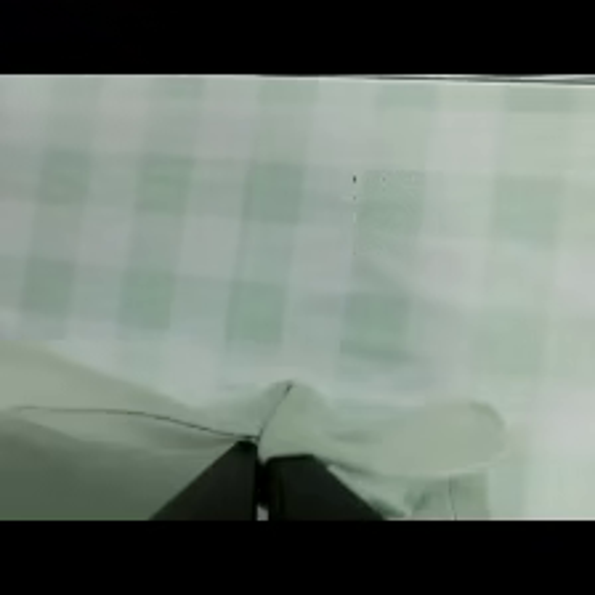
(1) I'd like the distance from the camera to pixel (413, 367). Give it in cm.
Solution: 38.2
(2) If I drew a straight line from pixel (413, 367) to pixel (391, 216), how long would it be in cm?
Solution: 9.8
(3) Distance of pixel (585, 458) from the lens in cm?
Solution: 35.5
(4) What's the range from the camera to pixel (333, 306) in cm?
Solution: 39.6
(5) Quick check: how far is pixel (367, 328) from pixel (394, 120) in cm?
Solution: 13.5
